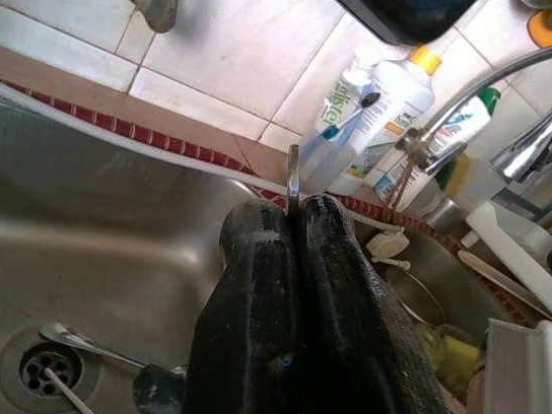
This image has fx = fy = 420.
Query: Compute the norm of the vector from the point at (x=78, y=273) to the point at (x=123, y=217). Give it in millimetres.
Result: 74 mm.
Query: Please report the distance between the lens and the point at (x=274, y=53). Give it in millimetres.
Result: 486 mm.
Query: From the point at (x=274, y=53), how far is the point at (x=168, y=50) in millimetres?
Result: 129 mm.
Query: Quick one: depth of the point at (x=209, y=83) in millimetres?
Result: 479 mm.
Query: How far from the camera would you say the point at (x=168, y=50) is in millimetres?
Result: 430 mm.
Query: Depth estimate for the point at (x=80, y=142), please. Give it in millimetres.
Result: 366 mm.
Query: distance the point at (x=176, y=343) and the point at (x=209, y=83)
Give it in millimetres.
Result: 299 mm.
